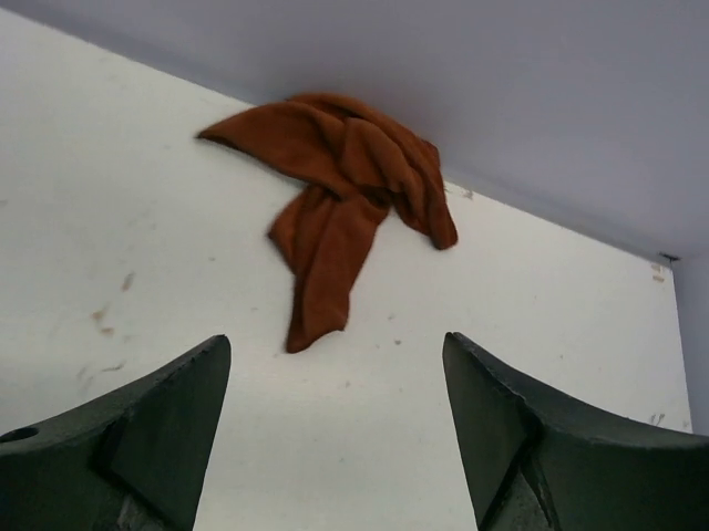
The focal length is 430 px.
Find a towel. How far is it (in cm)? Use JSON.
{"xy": [362, 165], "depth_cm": 40.7}
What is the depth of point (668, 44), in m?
0.322
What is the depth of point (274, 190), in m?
0.417
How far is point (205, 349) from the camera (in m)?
0.126
